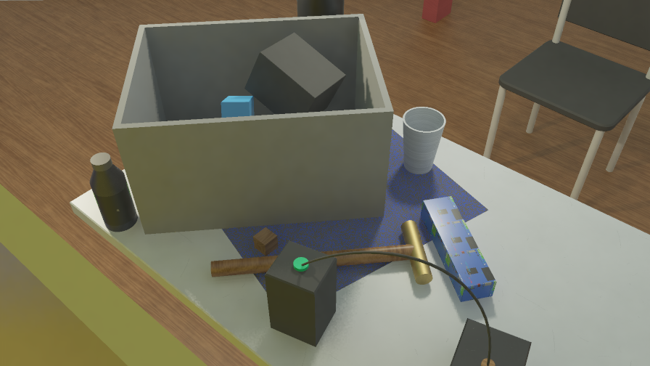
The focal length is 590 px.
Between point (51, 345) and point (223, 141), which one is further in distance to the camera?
point (223, 141)

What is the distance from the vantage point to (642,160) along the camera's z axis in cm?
255.9

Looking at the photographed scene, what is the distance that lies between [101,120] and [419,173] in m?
2.10

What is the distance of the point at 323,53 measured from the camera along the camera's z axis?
3.651 ft

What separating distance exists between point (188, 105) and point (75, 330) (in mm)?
933

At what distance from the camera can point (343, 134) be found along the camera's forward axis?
879 millimetres

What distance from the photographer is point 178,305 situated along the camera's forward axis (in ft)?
6.61

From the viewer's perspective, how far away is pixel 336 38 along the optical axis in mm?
1095

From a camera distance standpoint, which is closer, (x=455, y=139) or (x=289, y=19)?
(x=289, y=19)

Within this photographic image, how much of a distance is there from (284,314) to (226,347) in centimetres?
117.3

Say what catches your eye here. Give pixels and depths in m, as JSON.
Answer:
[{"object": "box", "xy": [457, 248], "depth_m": 0.910}, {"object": "cube", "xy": [265, 241], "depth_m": 0.933}, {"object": "hammer", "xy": [408, 248], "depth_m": 0.924}, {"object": "bottle", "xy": [112, 194], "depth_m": 0.929}]

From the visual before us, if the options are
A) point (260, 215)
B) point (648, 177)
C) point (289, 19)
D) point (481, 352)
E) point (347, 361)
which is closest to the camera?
point (481, 352)

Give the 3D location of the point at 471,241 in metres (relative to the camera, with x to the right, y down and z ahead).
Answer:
(0.227, 0.091, 0.921)

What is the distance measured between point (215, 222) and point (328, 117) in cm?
27.5

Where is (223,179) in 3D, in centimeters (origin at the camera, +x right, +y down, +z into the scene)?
(-15.7, -0.5, 91.6)

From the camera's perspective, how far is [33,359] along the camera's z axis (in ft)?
1.64

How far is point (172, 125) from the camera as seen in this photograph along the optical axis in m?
0.84

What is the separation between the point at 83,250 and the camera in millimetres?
2194
